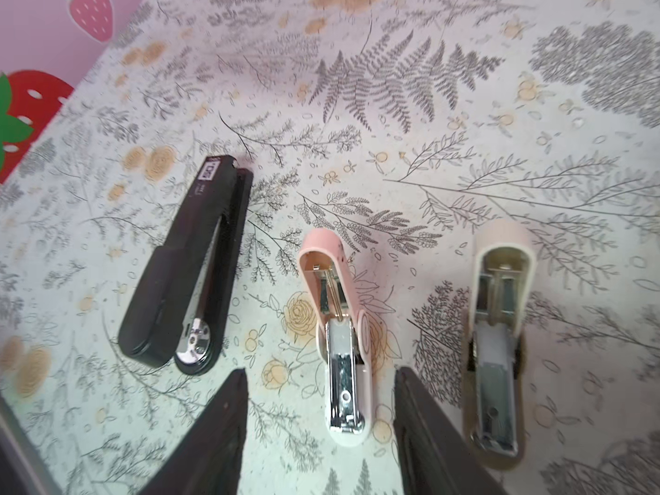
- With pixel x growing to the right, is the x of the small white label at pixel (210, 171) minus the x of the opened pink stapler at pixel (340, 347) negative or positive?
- negative
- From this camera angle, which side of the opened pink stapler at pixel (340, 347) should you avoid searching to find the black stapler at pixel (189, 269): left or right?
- right
